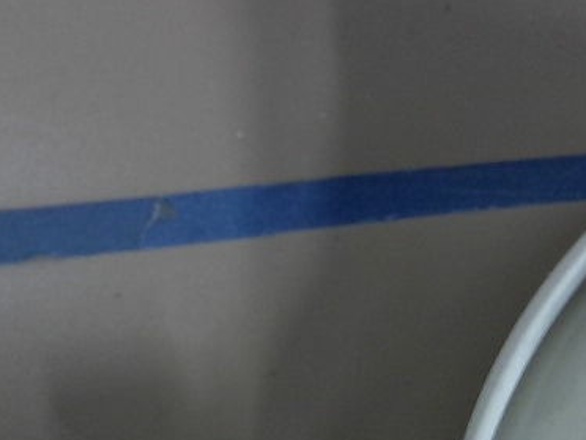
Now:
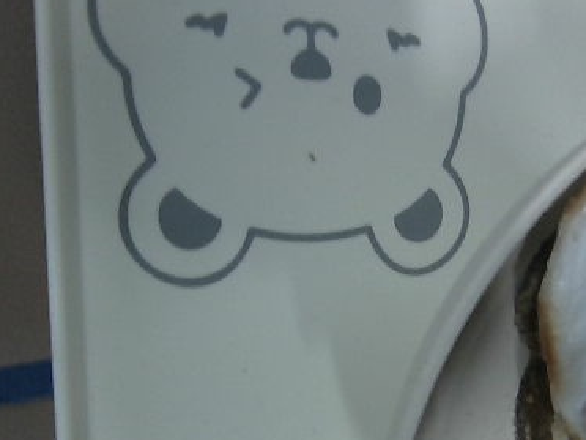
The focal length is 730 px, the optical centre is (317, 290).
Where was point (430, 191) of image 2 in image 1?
out of view
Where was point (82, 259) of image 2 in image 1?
out of view
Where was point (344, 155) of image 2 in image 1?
out of view
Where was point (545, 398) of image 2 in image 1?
moved
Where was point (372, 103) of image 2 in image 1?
out of view
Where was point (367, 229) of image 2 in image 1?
out of view
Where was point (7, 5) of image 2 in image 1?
out of view
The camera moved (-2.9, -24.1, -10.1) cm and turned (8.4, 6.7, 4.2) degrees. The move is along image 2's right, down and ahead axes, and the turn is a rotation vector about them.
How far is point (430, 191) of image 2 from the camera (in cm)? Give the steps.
Same point in image 1: out of view, so can't triangulate
Depth ≈ 22.2 cm
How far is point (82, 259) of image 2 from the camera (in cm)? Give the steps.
Same point in image 1: out of view, so can't triangulate
Depth ≈ 18.7 cm
